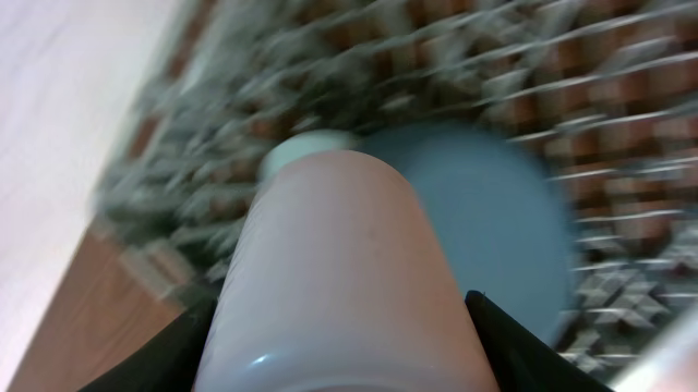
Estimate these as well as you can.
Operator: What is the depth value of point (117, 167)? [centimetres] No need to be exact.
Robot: The depth is 36 centimetres.
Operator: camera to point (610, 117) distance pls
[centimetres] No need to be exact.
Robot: 28 centimetres.
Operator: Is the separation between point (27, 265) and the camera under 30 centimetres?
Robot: no
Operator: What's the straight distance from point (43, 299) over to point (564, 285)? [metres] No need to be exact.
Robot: 0.70 metres
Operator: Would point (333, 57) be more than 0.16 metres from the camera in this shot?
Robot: yes
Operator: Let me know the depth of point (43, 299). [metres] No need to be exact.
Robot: Maybe 0.55 metres.
